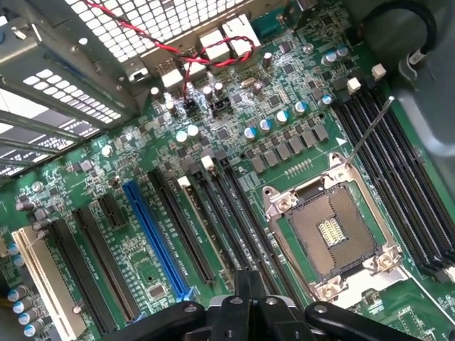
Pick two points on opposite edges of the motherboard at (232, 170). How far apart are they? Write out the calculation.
Actual size ~ 30.7 cm
Edge pixels: (30, 170), (436, 170)
Size in the image = 436 - 30 = 406 px
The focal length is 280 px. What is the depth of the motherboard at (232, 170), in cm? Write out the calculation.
Depth = focal length * actual size / size in the image = 280 * 30.7 / 406 = 21.2 cm
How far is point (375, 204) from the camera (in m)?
0.208
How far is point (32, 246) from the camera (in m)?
0.193
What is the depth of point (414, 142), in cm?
21.0
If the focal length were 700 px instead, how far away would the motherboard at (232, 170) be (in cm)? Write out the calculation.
Depth = focal length * actual size / size in the image = 700 * 30.7 / 406 = 52.9 cm
